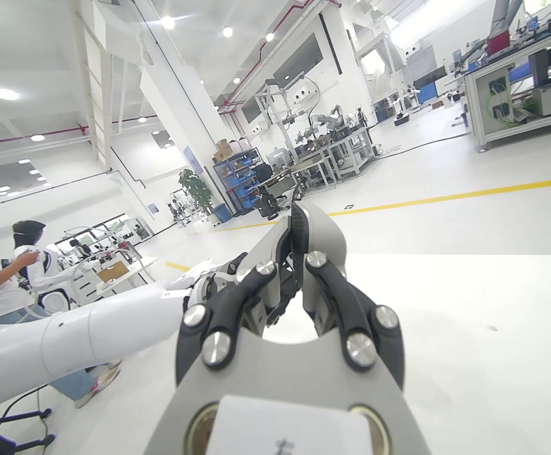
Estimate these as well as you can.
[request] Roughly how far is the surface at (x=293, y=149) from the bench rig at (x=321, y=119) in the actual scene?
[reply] 0.80 m
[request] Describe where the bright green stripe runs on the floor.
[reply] The stripe on the floor is yellow, not green, and it runs across the floor behind the gripper.
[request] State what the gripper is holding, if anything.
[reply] The gripper isn't holding anything; its fingers are empty.
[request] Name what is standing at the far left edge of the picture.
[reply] a person with dark hair
